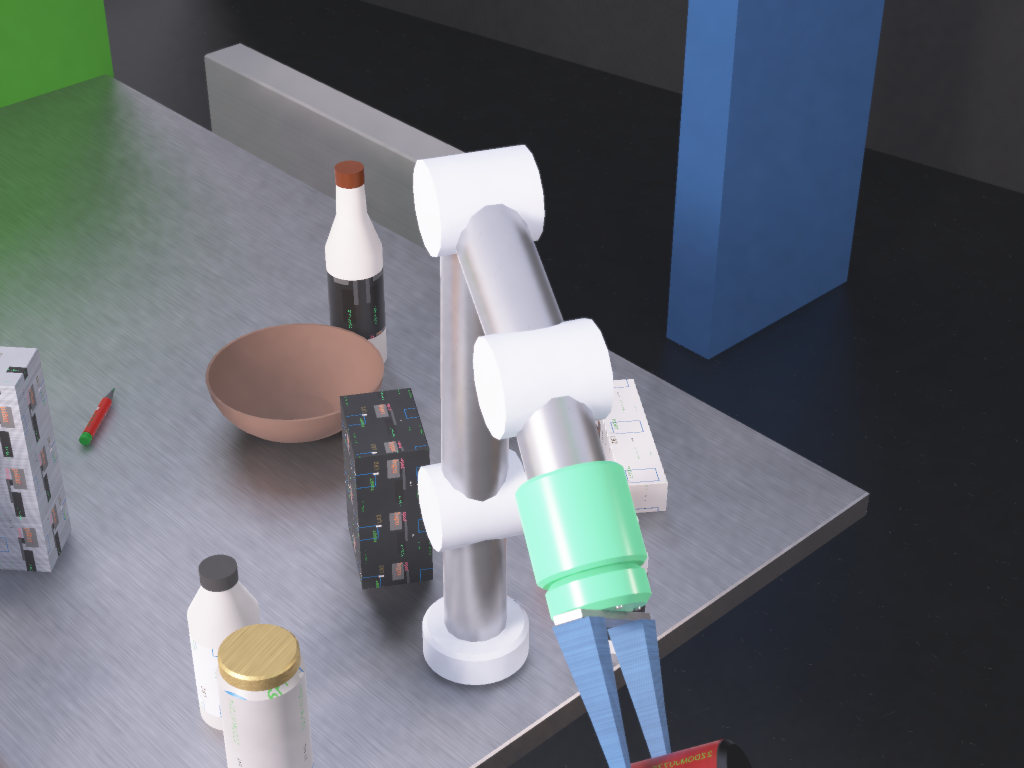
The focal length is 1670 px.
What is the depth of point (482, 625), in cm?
139.9
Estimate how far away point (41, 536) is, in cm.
150.9
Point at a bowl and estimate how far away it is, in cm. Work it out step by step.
Position in the image: (292, 379)
Opposite edges: (206, 383), (381, 383)
Apparent size = 381 − 206 = 175 px
Physical size ≈ 17.8 cm
Depth = focal length × physical size / apparent size = 1670 × 17.8 / 175 = 169.9 cm
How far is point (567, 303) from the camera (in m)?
3.301
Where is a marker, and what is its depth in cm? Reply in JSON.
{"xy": [96, 419], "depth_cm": 171.6}
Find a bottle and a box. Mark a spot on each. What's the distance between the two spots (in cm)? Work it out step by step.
Bottle: pixel (355, 262), depth ≈ 173.4 cm
Box: pixel (385, 487), depth ≈ 145.6 cm
Difference in the image plane ≈ 22.2 cm
Depth difference = 173.4 − 145.6 = 27.8 cm
Total distance = √(difference in the image plane² + depth difference²) = √(22.2² + 27.8²) = 35.6 cm
